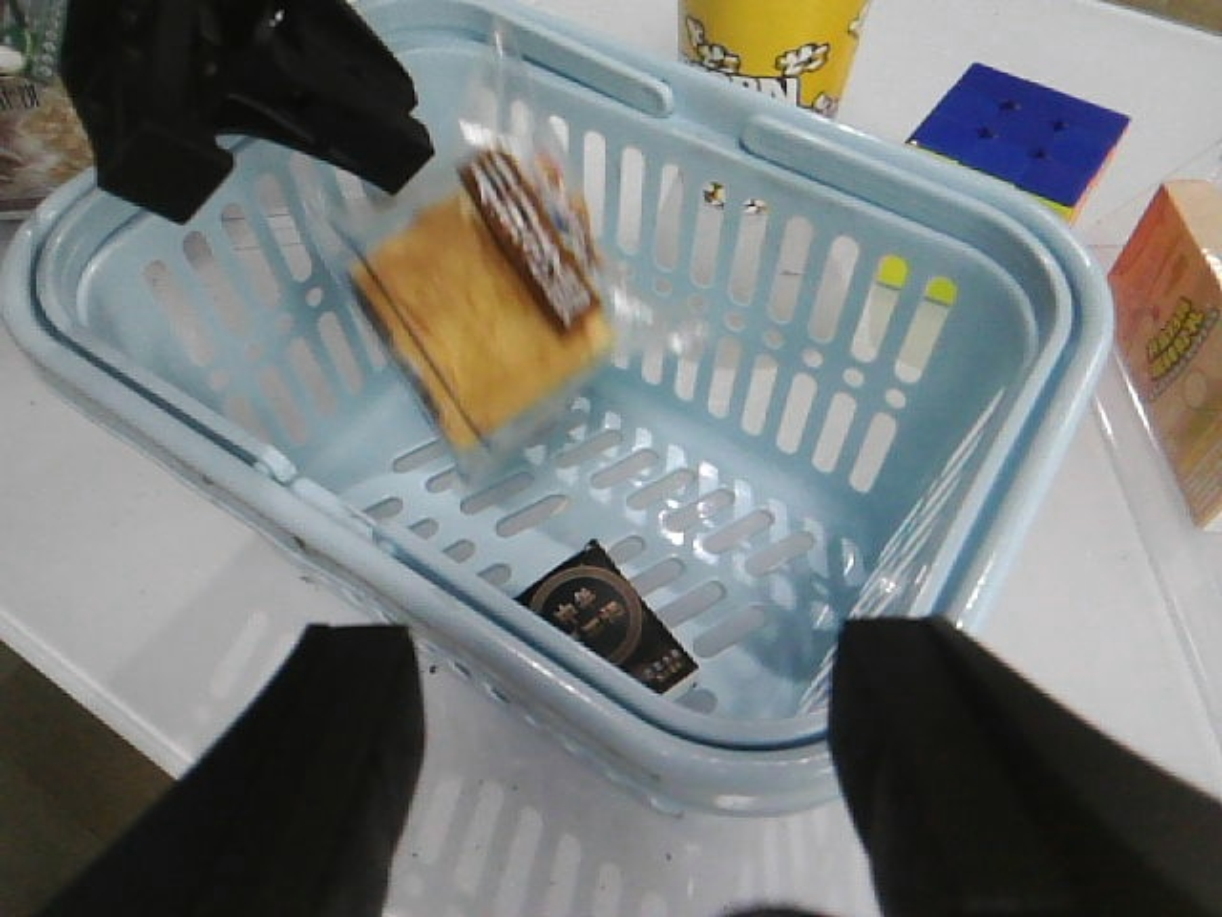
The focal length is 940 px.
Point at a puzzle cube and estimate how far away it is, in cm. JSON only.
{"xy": [1012, 125], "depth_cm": 49.1}
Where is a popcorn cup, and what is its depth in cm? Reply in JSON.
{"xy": [764, 39], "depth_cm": 48.0}
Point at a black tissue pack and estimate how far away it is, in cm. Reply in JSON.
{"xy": [608, 612], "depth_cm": 39.3}
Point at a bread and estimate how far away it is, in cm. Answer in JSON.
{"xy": [487, 316], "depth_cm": 36.7}
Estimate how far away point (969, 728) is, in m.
0.092
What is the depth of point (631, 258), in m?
0.421
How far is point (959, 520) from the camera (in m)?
0.245
